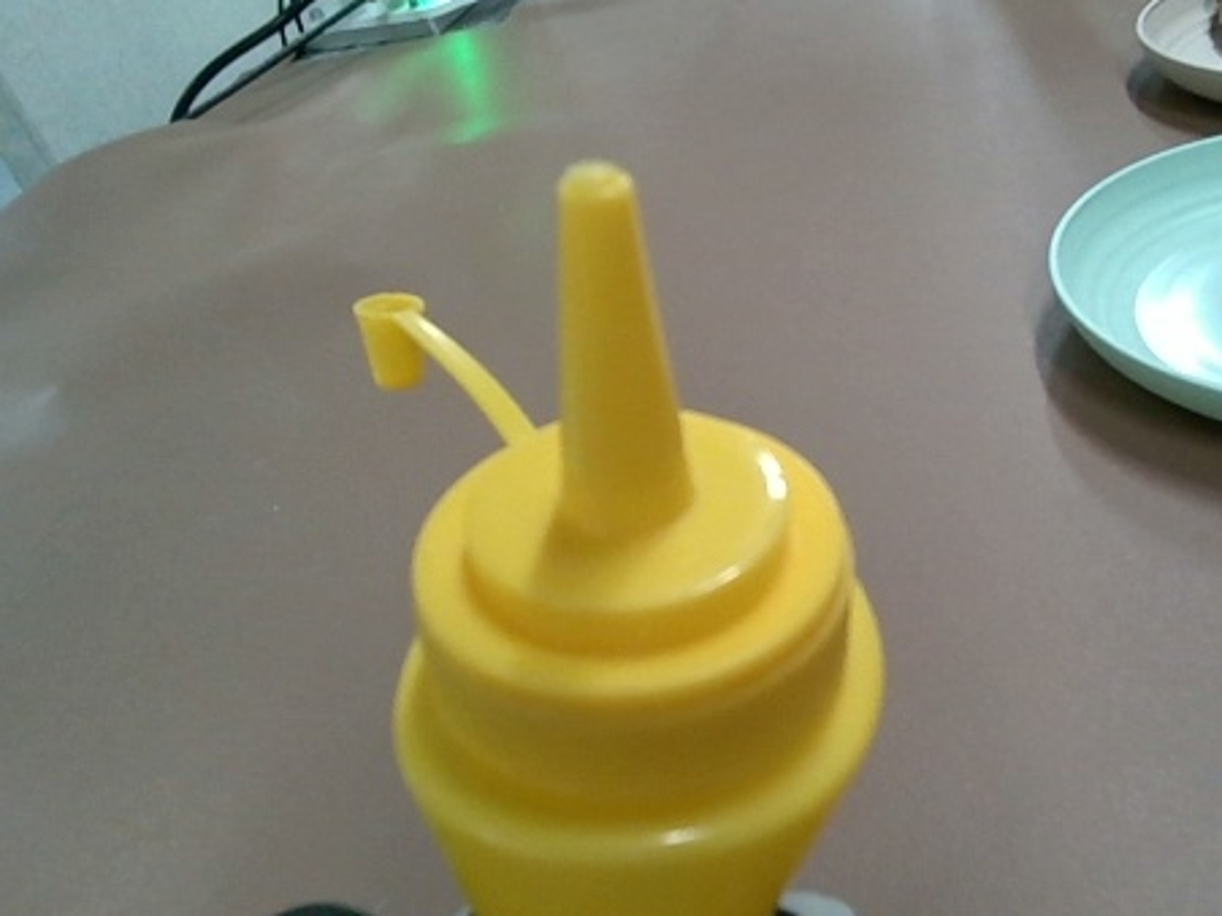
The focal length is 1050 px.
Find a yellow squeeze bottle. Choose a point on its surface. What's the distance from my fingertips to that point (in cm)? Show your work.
Where the fingertips would meet: at (695, 855), depth ≈ 16.4 cm
Yellow squeeze bottle: at (646, 670), depth ≈ 8.5 cm
Forward = object depth − fingertip depth = 8.5 − 16.4 = -7.9 cm
Right of the fingertips ≈ 0.1 cm
Down from the fingertips ≈ -4.4 cm
Straight-line distance = √(forward² + right² + down²) = √((-7.9)² + 0.1² + (-4.4)²) = 9.0 cm
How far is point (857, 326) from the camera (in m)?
0.414
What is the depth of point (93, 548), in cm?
39.6
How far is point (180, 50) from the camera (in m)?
1.116
